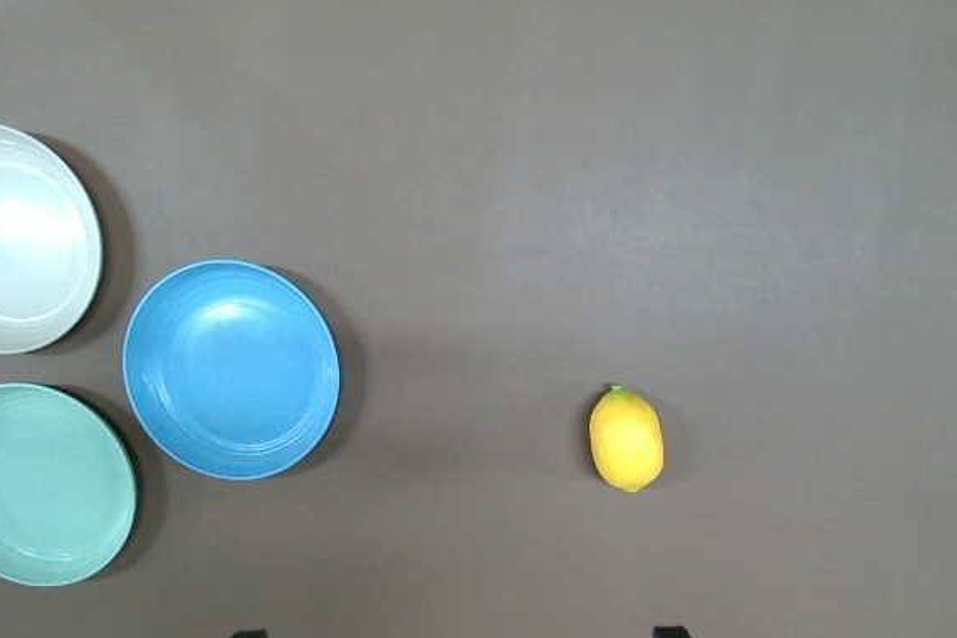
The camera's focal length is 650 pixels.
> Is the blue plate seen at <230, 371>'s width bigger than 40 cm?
nope
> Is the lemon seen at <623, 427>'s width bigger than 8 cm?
nope
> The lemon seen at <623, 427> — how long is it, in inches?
It's 3.7 in long.
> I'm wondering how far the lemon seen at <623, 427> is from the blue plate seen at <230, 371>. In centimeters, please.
Around 36.1 cm, point to point.
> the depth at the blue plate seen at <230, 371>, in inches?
Roughly 23.6 in.
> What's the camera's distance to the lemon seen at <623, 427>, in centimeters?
Roughly 53.8 cm.
